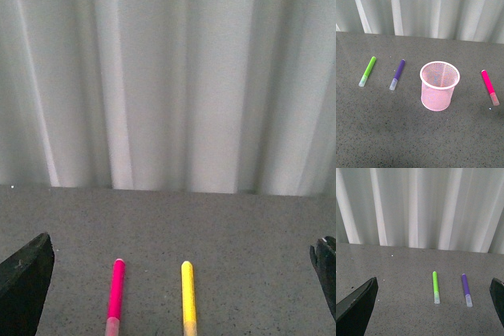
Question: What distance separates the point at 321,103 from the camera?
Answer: About 54.0 cm

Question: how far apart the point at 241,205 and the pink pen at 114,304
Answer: About 31.6 cm

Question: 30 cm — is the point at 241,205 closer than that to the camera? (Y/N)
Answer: N

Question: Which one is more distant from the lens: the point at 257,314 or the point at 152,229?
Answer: The point at 152,229

